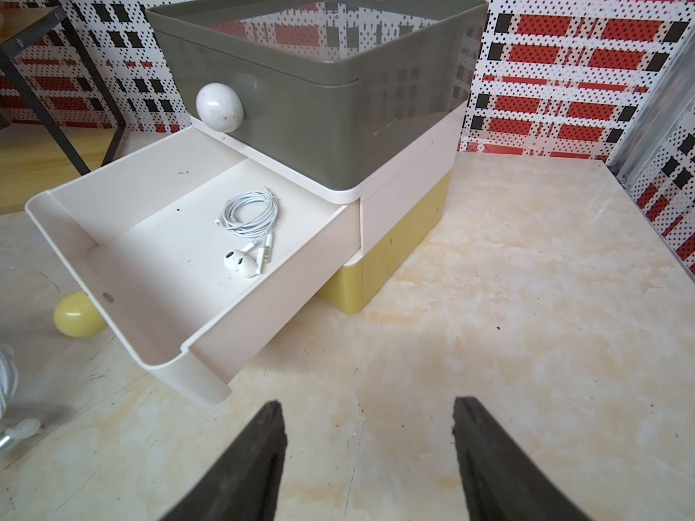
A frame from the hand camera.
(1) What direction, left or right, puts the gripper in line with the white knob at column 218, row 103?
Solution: left
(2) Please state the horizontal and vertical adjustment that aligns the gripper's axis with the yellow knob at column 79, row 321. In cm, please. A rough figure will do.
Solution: 18 centimetres left, then 3 centimetres down
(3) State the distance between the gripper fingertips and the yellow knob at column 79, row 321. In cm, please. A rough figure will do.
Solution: ~20 centimetres
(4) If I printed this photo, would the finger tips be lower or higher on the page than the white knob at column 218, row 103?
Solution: lower
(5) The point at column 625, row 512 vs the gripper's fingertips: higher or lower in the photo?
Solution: lower
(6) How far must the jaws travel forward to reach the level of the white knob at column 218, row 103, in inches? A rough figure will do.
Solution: ~6 inches
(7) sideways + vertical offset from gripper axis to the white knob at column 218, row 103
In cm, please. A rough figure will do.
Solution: 10 centimetres left, then 9 centimetres up
